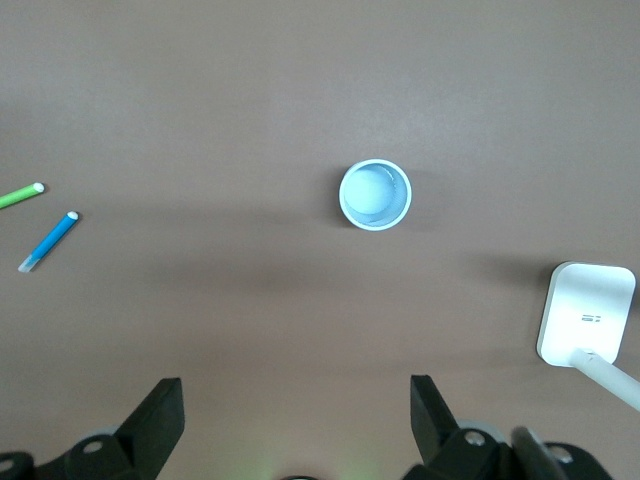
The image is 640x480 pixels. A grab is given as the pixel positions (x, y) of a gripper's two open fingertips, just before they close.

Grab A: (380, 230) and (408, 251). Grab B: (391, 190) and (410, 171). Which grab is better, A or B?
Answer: B

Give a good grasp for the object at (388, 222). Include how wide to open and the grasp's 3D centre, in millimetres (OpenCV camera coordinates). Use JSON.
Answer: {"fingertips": [[385, 176], [398, 159]], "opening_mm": 27, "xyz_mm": [91, -96, 505]}

